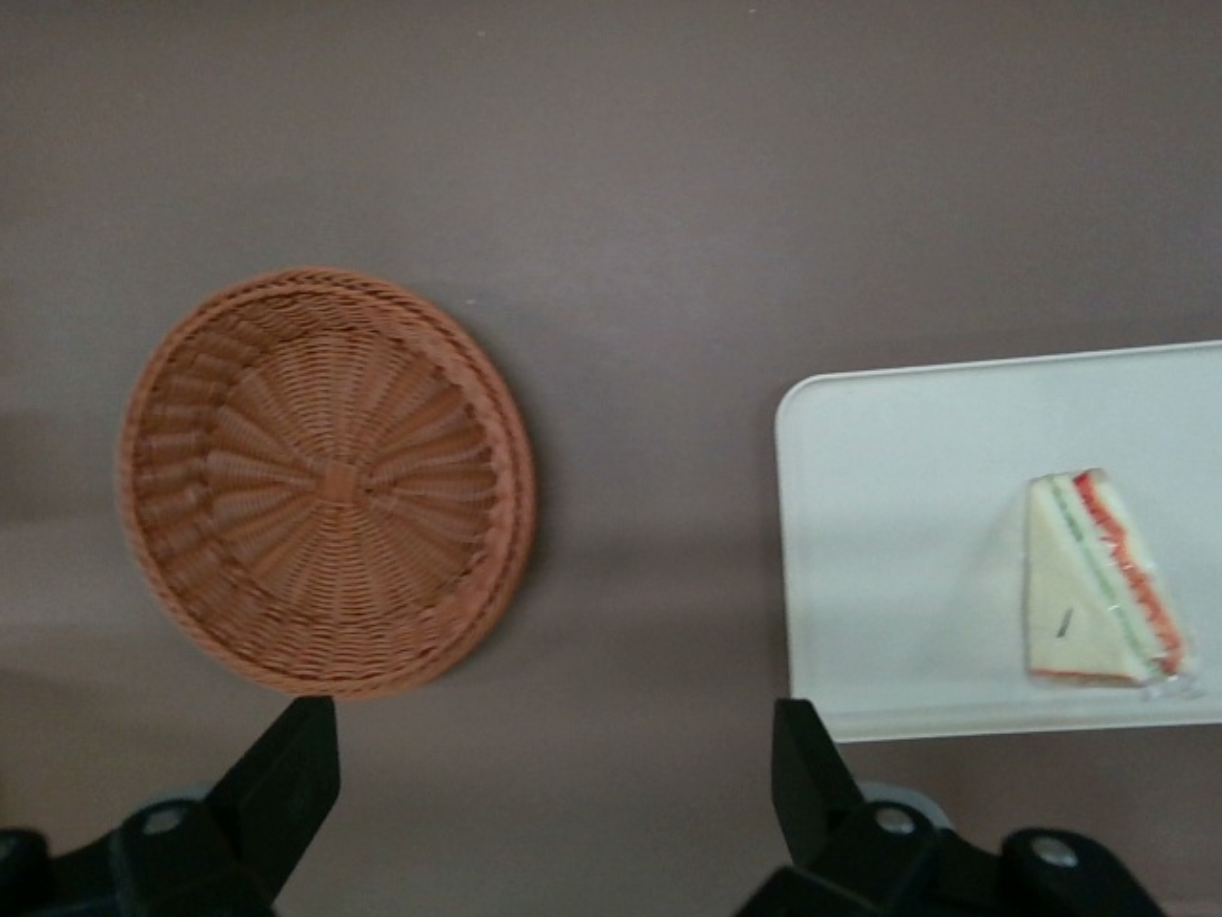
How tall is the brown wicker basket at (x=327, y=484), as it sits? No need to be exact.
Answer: 60 mm.
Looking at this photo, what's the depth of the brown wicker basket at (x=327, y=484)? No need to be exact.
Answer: 535 mm.
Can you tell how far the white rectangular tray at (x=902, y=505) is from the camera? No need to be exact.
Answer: 520 mm.
